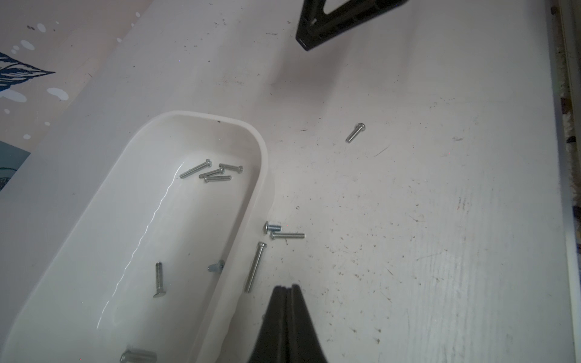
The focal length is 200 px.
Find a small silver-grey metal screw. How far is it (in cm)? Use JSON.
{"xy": [360, 127], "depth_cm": 23.4}
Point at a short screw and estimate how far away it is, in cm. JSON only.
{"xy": [218, 170], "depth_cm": 25.0}
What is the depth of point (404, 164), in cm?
20.7
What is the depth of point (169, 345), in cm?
19.0
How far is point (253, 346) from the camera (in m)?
0.175
